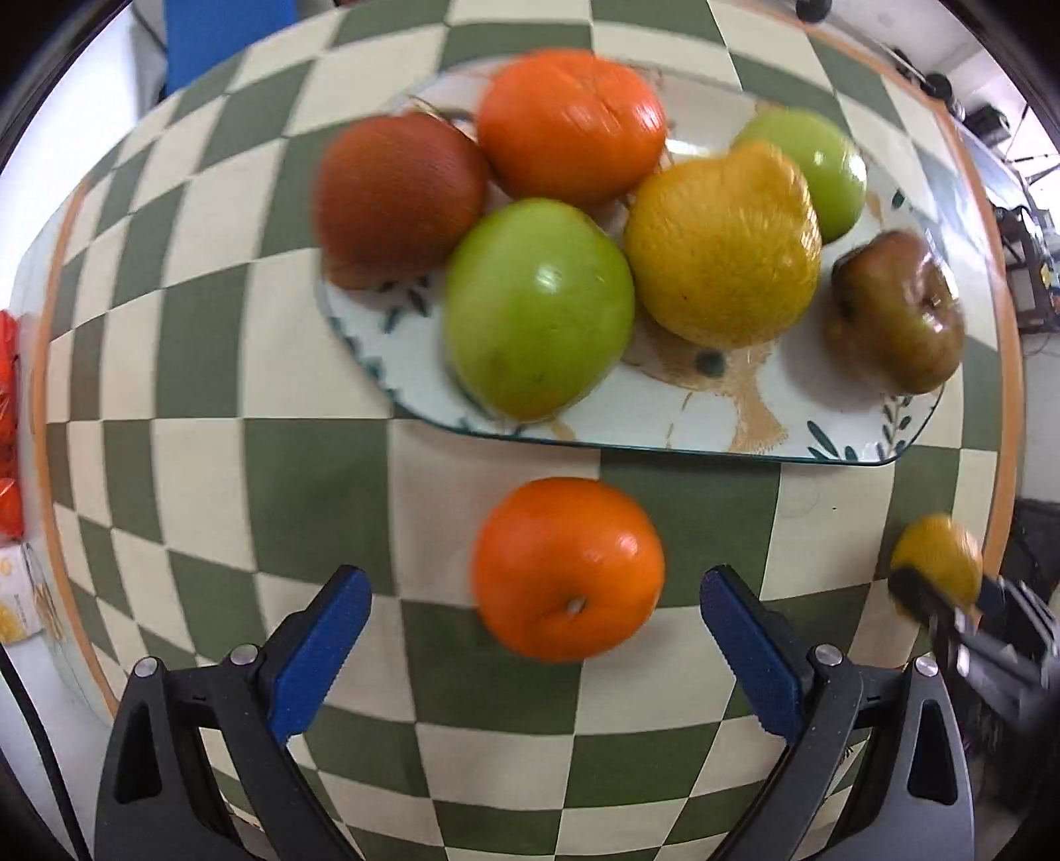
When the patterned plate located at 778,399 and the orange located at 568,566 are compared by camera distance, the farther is the patterned plate.
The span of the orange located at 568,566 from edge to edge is 0.057 m.
